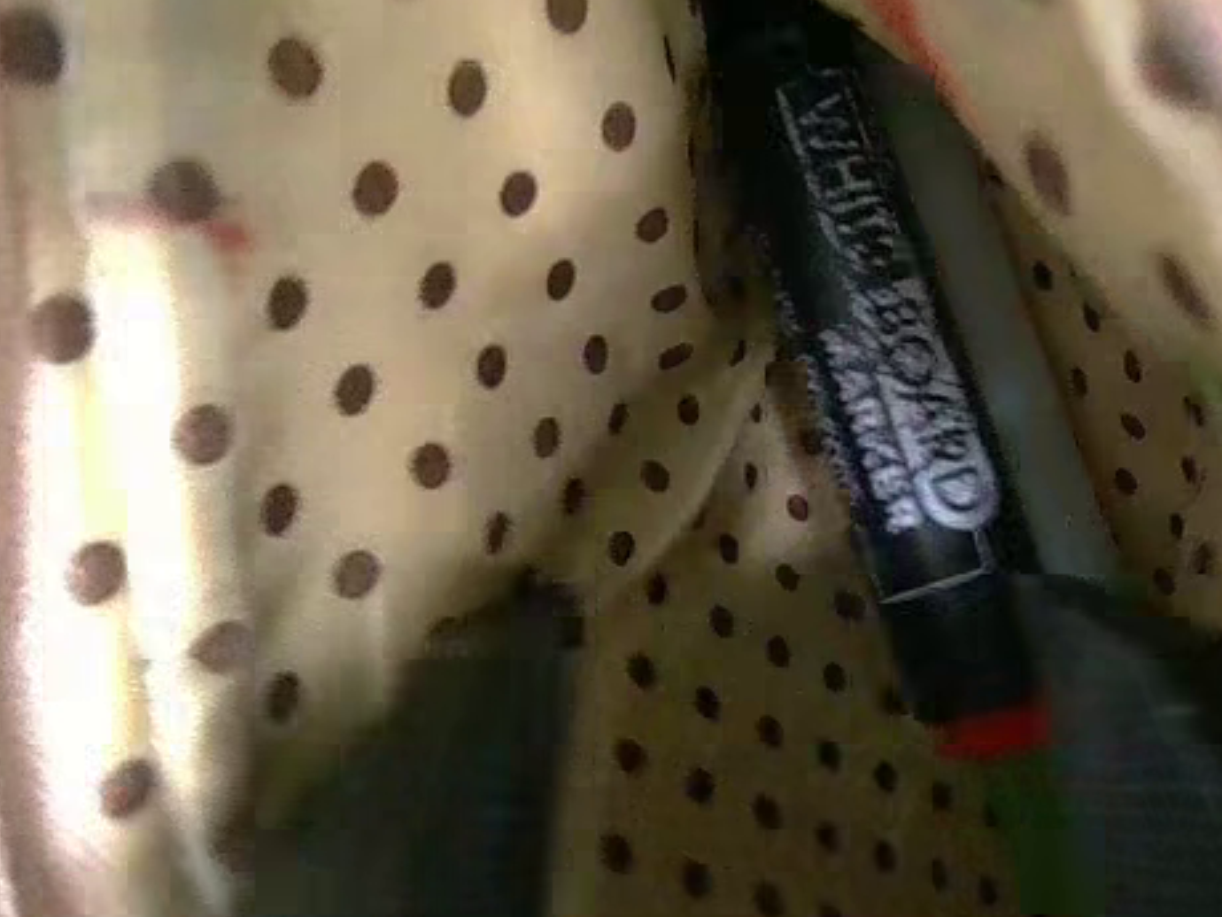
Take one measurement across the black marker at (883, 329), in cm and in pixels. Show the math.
Physical size ≈ 1.7 cm
Opposite edges: (799, 358), (948, 308)
Size in the image = √((948 - 799)² + (358 - 308)²) = 157 px
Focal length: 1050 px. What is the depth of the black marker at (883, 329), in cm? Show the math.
Distance from the camera = focal length · physical size / size in the image = 1050 · 1.7 / 157 = 11.4 cm
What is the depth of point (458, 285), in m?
0.08
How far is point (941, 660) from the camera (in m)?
0.11
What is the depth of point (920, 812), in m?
0.13
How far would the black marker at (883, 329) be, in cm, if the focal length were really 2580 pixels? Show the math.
Distance from the camera = focal length · physical size / size in the image = 2580 · 1.7 / 157 = 27.9 cm
